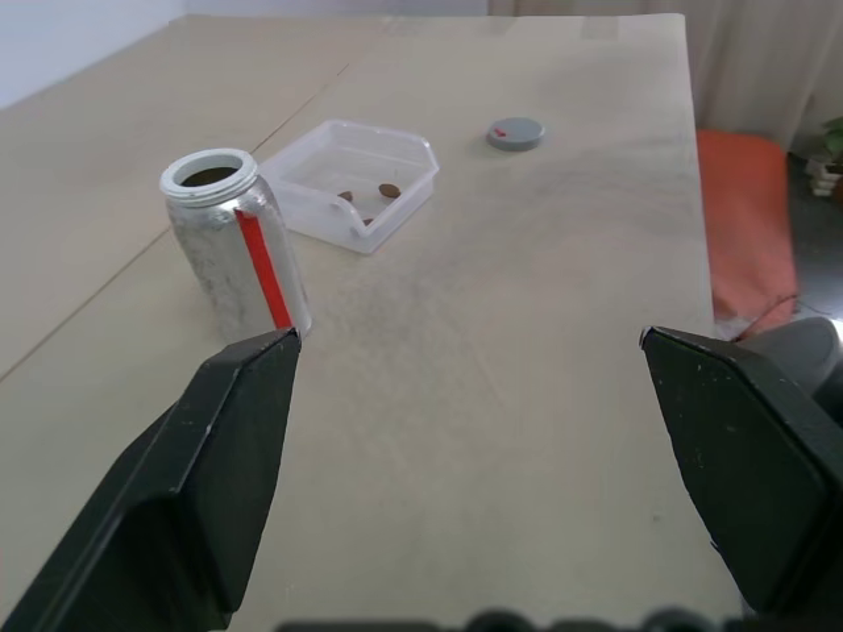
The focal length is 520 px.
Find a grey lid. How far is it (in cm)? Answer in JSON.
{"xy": [510, 134], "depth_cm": 49.4}
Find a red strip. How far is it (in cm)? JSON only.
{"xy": [250, 227], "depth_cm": 26.9}
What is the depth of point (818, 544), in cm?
6.0
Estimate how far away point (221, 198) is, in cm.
25.7
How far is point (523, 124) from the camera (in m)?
0.509
